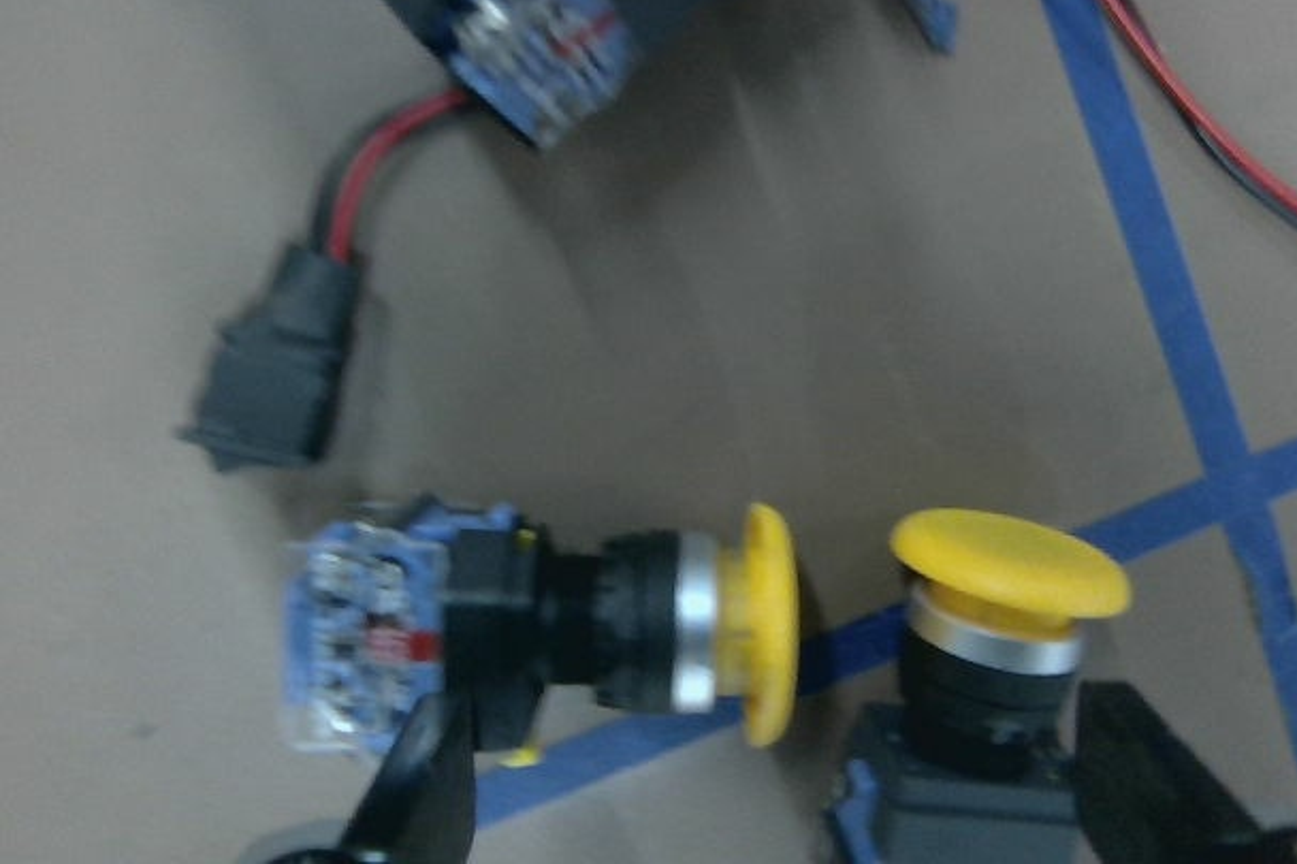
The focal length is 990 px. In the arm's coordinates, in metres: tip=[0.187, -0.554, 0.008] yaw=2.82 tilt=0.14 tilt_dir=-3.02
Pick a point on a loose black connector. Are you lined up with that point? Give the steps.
Loose black connector: at (276, 387)
Where the gripper would land: (765, 710)
Error right in the picture ≈ -0.076 m
Error up in the picture ≈ 0.054 m
Picture right, in the arm's axes = (cos(yaw), sin(yaw)) = (cos(2.82), sin(2.82)) = (-0.949, 0.316)
Picture up, in the arm's axes = (-sin(yaw), cos(yaw)) = (-0.316, -0.949)
Move = error right · picture right + error up · picture up = -0.076 · (-0.949, 0.316) + 0.054 · (-0.316, -0.949) = (0.055, -0.075) m
Target = tip + move = (0.187, -0.554) + (0.055, -0.075) = (0.242, -0.629) m
Length of the move = √(0.055² + (-0.075)²) = 0.093 m
Lined up (within 0.02 m)? 0.093 ≥ 0.02, so no
